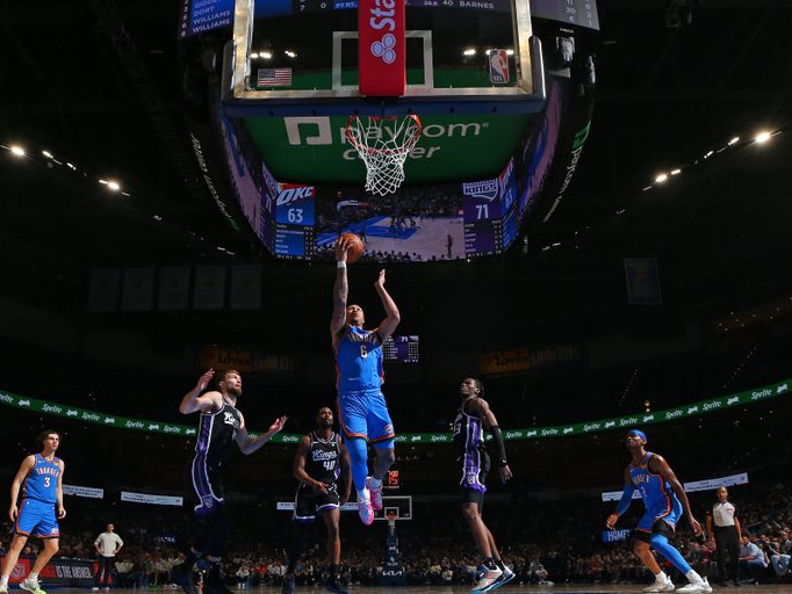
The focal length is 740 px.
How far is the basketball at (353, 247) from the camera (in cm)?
696.5
